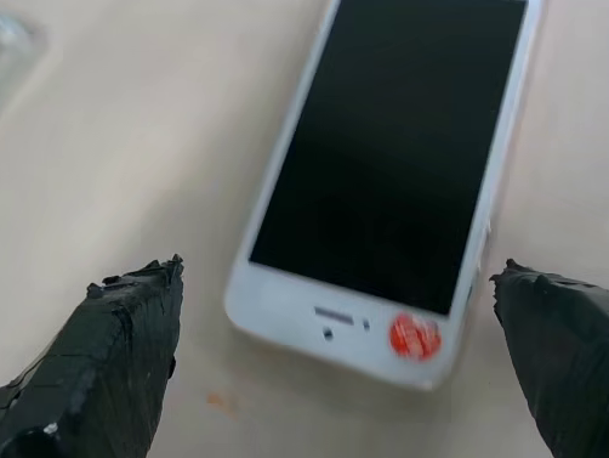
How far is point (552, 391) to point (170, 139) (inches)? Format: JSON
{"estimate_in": 4.8}
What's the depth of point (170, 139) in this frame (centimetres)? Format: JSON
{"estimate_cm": 15.0}
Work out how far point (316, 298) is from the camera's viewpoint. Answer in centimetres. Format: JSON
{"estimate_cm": 11.6}
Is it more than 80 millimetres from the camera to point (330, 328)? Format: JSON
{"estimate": true}
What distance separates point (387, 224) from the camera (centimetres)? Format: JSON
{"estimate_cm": 11.8}
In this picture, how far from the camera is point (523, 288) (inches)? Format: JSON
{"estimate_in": 3.5}
